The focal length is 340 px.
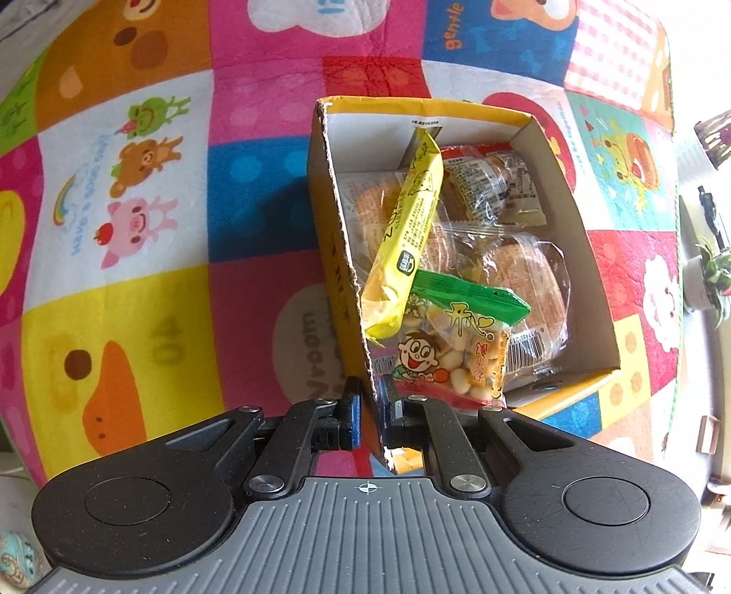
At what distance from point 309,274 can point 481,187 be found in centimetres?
12.4

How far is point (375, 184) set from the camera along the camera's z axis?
0.21 meters

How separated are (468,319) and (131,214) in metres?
0.24

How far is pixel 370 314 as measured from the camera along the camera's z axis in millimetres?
152

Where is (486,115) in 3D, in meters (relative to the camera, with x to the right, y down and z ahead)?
(0.077, -0.122, 0.194)

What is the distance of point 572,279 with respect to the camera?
188 mm

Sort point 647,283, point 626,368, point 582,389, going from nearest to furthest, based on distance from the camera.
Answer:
point 582,389 < point 626,368 < point 647,283

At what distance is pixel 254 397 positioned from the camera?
193 mm

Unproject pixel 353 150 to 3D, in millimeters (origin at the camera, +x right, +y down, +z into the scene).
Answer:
(-10, -93, 200)

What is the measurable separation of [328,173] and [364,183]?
73 mm

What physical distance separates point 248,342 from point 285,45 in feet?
0.83

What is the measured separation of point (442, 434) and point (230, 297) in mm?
168

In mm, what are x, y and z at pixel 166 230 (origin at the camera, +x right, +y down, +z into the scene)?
(-140, -47, 204)

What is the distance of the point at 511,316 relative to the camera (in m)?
0.15

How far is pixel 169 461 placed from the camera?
0.06m

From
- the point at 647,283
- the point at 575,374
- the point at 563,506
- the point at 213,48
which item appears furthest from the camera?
the point at 647,283

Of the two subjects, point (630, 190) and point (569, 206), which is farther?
point (630, 190)

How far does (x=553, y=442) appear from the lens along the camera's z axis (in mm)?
70

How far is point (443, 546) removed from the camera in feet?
0.14

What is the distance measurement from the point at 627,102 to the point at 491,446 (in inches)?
22.10

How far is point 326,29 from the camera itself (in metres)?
0.23

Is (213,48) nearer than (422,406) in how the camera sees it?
No

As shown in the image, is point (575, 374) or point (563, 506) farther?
point (575, 374)
